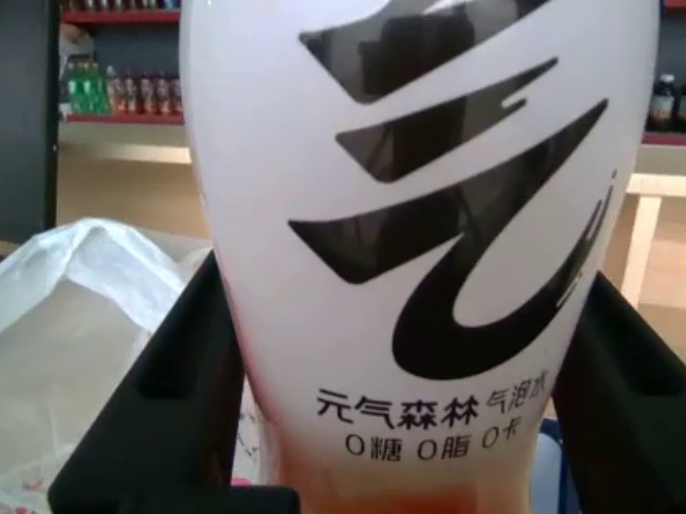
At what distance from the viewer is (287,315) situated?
75 mm

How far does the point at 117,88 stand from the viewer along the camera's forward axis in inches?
86.22

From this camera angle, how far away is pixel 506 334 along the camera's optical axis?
7.4 cm

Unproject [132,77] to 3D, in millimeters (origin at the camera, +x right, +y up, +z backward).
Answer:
(-857, 731, -2175)

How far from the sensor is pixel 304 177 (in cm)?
6.3

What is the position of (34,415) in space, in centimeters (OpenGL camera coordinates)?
(-25.8, -13.4, -44.7)

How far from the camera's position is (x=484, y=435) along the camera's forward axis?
3.27 inches

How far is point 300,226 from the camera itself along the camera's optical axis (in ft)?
0.218

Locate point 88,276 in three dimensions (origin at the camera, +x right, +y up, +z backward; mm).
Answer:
(-211, -17, -444)

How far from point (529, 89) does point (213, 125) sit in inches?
1.49

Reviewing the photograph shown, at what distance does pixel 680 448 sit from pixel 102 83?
2.507m

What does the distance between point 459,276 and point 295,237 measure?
2.1 cm

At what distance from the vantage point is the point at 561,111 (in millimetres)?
60

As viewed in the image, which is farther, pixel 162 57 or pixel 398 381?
pixel 162 57

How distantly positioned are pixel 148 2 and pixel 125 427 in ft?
7.621

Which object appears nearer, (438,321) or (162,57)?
(438,321)

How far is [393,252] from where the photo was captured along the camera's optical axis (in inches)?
2.58

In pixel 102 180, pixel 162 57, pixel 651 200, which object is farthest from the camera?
pixel 162 57

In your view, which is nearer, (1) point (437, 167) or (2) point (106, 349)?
(1) point (437, 167)

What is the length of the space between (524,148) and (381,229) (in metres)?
0.019

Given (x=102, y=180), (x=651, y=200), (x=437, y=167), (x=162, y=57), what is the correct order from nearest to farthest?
1. (x=437, y=167)
2. (x=651, y=200)
3. (x=102, y=180)
4. (x=162, y=57)

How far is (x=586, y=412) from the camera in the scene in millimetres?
88

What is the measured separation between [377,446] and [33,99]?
21.32 inches
